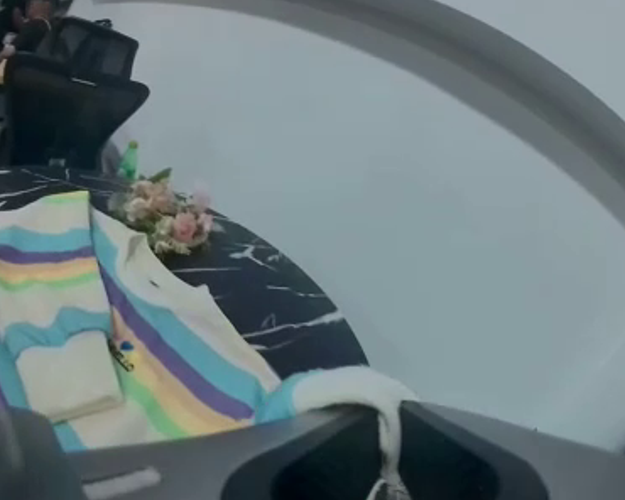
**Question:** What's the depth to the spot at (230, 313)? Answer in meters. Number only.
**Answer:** 0.370

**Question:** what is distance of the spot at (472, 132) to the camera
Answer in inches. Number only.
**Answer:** 23.8

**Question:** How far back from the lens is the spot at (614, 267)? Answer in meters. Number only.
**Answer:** 0.417

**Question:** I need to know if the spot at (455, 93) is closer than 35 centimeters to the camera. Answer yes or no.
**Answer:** No

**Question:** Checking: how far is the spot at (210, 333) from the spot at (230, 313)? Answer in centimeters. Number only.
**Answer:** 6.4

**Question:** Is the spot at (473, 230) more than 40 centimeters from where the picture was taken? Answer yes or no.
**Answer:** Yes

